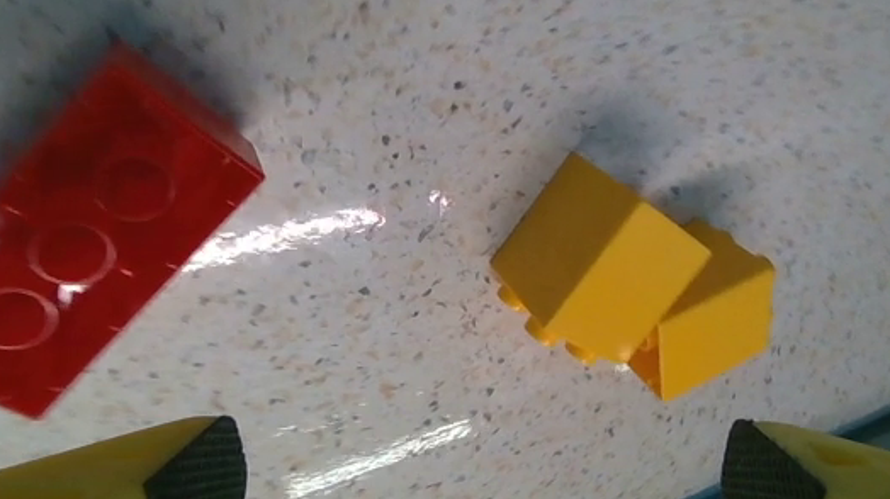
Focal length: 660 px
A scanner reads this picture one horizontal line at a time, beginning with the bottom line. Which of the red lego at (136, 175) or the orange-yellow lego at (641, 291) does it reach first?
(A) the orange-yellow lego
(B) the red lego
(A)
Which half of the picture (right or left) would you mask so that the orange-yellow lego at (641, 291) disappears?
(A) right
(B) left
(A)
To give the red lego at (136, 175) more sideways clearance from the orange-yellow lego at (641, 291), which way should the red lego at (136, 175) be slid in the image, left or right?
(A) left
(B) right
(A)
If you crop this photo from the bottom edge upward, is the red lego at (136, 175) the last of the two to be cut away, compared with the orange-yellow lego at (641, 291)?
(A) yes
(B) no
(A)
